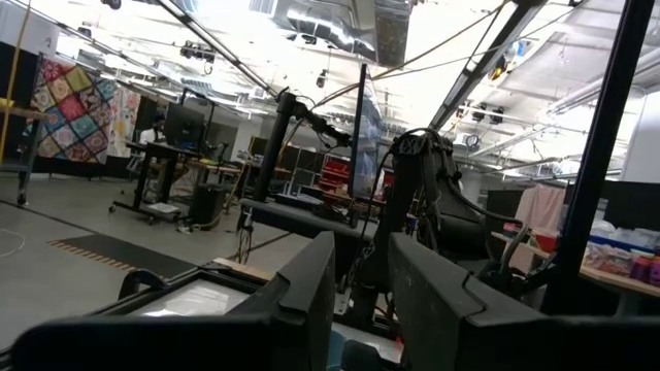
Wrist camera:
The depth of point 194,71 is 543.8 cm.
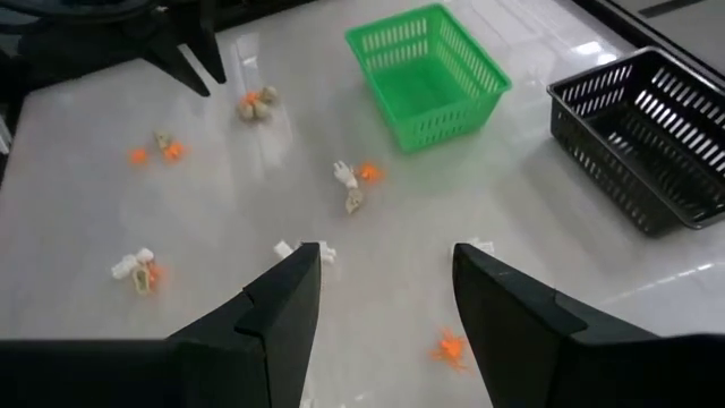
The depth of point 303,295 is 8.0 cm.
